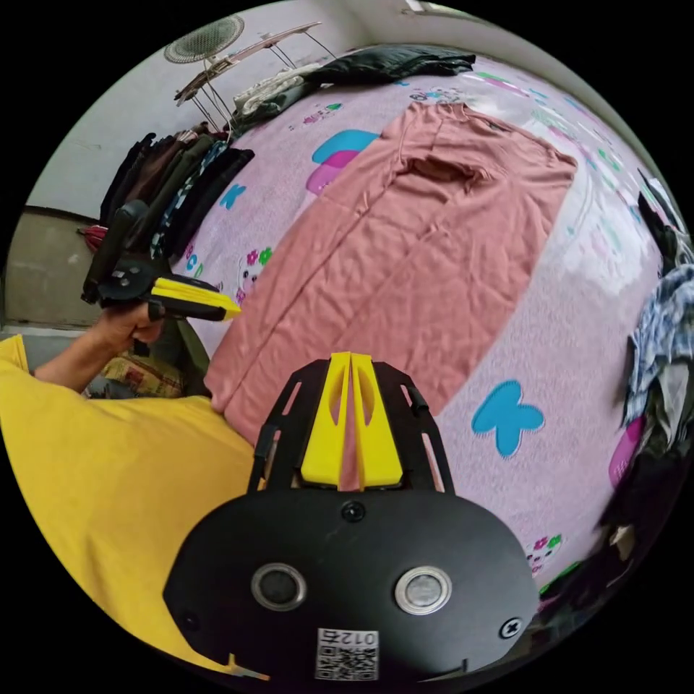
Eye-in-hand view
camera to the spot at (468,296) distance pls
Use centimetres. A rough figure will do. 21cm
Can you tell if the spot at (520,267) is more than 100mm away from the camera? yep
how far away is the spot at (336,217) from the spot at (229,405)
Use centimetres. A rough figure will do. 36cm
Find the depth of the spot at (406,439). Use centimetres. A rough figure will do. 7cm
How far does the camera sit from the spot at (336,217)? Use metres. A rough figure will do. 0.26m
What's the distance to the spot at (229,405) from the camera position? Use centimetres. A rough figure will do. 32cm
